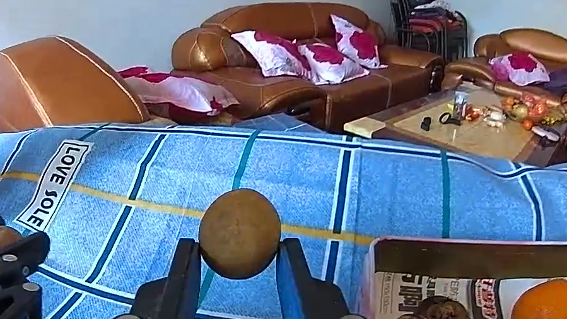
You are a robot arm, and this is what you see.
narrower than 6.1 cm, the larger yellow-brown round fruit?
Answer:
yes
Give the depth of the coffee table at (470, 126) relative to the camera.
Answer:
Approximately 143.4 cm.
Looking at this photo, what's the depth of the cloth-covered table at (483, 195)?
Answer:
Close to 24.5 cm.
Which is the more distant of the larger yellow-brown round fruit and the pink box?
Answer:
The pink box.
